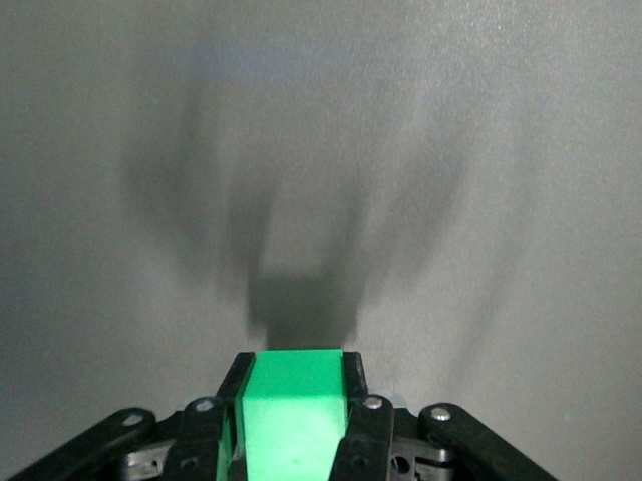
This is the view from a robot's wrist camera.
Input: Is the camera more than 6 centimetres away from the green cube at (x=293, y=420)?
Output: Yes.
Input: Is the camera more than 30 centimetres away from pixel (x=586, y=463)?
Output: No.
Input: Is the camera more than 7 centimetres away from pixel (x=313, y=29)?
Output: Yes.
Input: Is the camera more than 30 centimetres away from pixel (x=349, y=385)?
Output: No.
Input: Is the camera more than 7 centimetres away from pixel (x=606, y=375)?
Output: Yes.
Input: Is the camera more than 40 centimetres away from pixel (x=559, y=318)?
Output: No.
